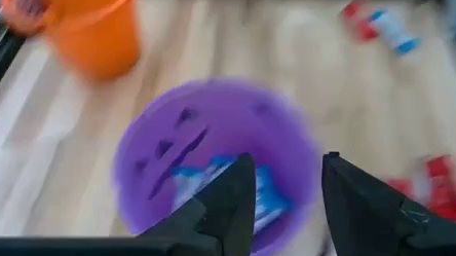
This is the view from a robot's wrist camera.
the purple bucket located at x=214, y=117 left/right from fingers	6.2 cm to the left
gripper advance to level with the purple bucket	25.4 cm
